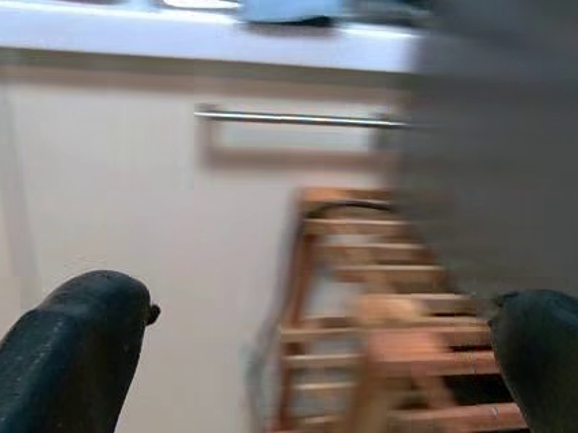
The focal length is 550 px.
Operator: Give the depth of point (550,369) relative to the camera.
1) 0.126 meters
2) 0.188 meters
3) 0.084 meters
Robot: 3
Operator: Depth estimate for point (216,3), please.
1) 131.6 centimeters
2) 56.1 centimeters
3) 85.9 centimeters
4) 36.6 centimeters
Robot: 2
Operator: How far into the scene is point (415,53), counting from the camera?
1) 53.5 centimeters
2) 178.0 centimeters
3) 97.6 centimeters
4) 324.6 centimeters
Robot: 1
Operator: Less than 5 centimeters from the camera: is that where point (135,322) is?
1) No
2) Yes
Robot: 1
